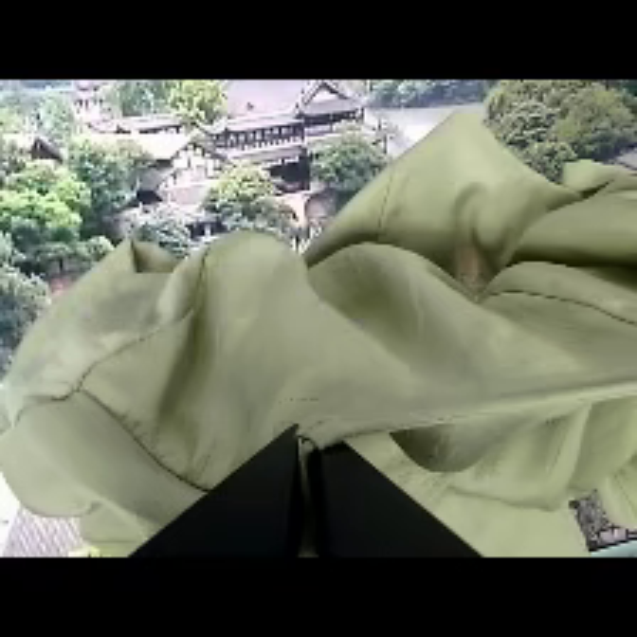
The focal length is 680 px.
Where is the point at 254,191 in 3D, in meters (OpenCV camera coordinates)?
(-0.020, -0.066, 0.327)

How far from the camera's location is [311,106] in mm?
331

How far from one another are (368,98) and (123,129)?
119mm

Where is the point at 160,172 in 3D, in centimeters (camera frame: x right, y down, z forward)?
(-6.3, -7.3, 31.7)

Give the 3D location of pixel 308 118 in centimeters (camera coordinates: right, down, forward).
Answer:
(0.6, -10.3, 33.1)

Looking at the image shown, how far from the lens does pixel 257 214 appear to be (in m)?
0.328

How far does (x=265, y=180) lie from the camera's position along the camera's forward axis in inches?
12.91

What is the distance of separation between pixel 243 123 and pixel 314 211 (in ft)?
0.176

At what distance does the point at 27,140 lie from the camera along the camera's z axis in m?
0.304

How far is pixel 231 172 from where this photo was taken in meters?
0.324

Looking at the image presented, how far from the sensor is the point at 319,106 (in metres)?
0.332

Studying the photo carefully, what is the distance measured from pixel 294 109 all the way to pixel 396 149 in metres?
0.055

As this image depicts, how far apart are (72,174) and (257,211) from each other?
0.281 ft

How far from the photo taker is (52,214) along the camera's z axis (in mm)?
307

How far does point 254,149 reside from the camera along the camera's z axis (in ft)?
1.070

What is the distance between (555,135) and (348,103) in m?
0.116

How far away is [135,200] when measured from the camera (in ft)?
1.032

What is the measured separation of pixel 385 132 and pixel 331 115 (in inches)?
1.13
